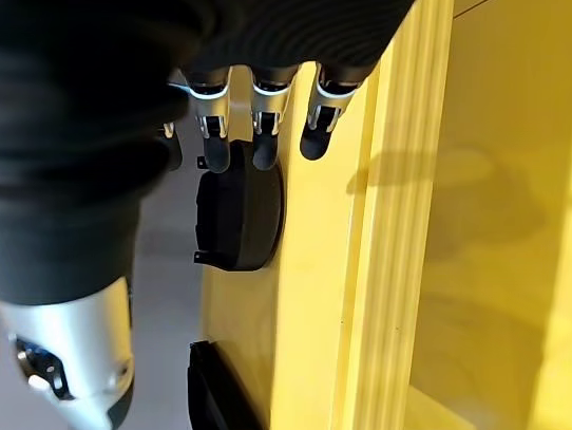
The camera is separated from the spot at (381, 52) by 9.1 cm.
Along the camera's viewing axis, the spot at (78, 412) is 7.1 cm out.
Relative to the spot at (26, 371), the spot at (492, 270) is further back by 43.5 cm.
The distance from the camera to the spot at (37, 372) is 6.4 cm.
The spot at (381, 52) lies at a distance from the spot at (269, 159) of about 9.2 cm.
The camera sees the spot at (369, 4) at a depth of 7.3 cm.
